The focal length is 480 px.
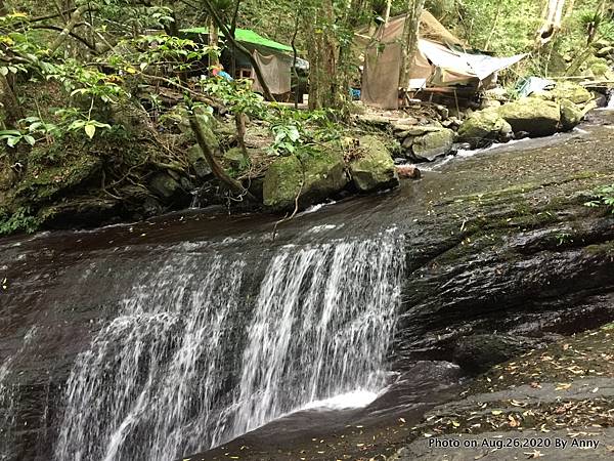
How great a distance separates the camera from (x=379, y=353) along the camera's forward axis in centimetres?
618

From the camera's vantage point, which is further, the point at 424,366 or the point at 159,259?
the point at 159,259

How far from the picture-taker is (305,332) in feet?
21.0

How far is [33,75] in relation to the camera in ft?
28.9

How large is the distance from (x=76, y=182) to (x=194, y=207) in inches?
92.8

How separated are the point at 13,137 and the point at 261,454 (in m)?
3.62

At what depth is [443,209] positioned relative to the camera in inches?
292

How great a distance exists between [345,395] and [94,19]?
915cm

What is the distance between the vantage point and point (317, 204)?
919 centimetres

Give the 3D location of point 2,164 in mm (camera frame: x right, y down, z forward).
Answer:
(-6309, -1368, 9867)

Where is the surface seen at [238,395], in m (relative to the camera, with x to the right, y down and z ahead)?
(-0.86, 2.10, 6.05)

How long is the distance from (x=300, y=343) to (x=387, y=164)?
15.1 feet

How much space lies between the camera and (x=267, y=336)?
252 inches

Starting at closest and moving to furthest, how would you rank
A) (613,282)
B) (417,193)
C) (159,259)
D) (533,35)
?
(613,282), (159,259), (417,193), (533,35)

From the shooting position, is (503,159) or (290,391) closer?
(290,391)

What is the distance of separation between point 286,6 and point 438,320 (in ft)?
25.7

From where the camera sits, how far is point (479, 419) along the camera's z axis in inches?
154

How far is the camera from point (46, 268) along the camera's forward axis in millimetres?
7590

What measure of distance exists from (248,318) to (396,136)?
26.2 feet

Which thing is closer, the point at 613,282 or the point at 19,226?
the point at 613,282

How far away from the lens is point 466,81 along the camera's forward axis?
16109mm

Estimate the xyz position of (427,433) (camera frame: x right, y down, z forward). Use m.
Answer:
(0.98, 1.66, 3.89)

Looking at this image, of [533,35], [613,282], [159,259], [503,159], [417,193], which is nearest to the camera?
[613,282]
